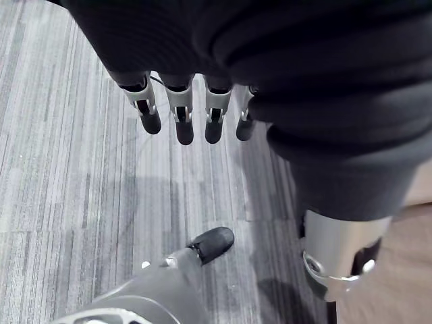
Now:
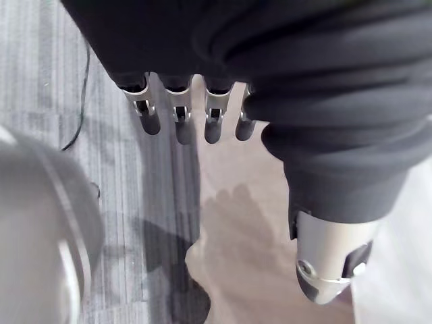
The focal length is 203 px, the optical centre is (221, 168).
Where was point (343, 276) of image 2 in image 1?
on the gripper
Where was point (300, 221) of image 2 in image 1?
on the gripper
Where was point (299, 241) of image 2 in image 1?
on the gripper
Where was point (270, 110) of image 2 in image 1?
on the gripper
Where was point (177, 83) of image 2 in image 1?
on the gripper
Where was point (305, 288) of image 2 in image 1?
on the gripper
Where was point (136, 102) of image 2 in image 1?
on the gripper
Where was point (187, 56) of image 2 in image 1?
on the gripper
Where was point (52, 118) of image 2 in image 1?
hidden
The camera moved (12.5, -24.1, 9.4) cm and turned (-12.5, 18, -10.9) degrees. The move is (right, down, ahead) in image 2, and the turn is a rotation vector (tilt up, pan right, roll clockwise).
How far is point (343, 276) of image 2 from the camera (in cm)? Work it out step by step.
Same point in image 1: it moves with the camera, so can't triangulate
Estimated depth ≈ 8.2 cm
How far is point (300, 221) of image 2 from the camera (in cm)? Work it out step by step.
Same point in image 1: it moves with the camera, so can't triangulate
Estimated depth ≈ 8.2 cm
